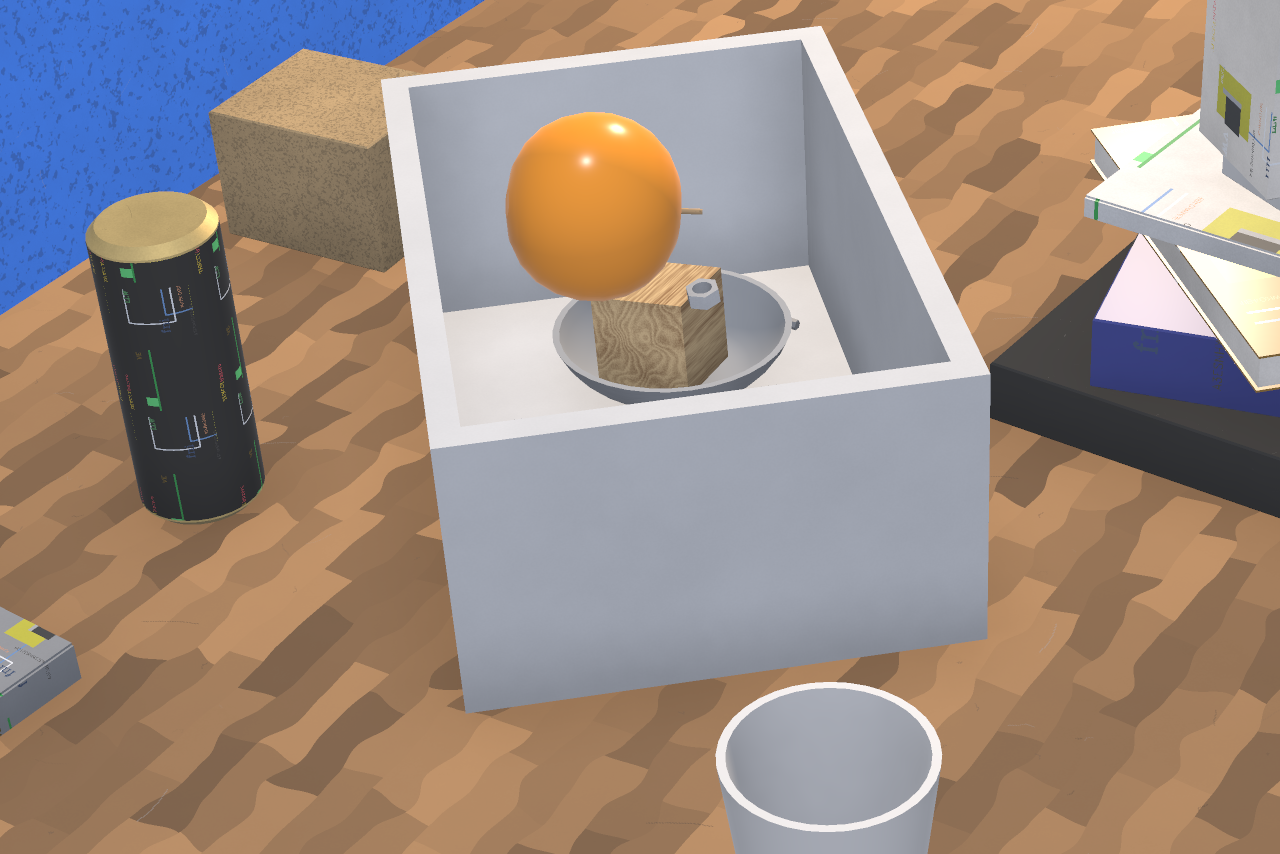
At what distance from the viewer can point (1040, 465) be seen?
1064mm

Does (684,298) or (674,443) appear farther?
(684,298)

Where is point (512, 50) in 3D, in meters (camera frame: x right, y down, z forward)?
(-0.072, -0.212, 1.433)

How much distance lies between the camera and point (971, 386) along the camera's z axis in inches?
35.70

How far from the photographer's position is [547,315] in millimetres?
1185

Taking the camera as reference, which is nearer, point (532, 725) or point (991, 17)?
point (532, 725)

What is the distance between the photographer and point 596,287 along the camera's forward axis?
105.9 cm

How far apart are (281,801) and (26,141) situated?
27.66 inches

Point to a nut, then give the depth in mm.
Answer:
(703, 294), 1071 mm

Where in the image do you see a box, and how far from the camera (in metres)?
[312,160], 1.219 metres

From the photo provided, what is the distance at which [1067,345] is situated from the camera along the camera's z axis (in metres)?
1.09

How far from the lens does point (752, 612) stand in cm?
94.8

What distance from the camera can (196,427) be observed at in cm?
103.8

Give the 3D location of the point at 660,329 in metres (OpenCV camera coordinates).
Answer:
(0.009, -0.041, 1.084)

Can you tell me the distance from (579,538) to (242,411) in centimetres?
20.1

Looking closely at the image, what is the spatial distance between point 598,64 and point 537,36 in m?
0.32

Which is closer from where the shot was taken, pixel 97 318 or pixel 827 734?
pixel 827 734

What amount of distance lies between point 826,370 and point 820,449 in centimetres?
22.1

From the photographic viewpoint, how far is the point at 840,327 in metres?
1.14
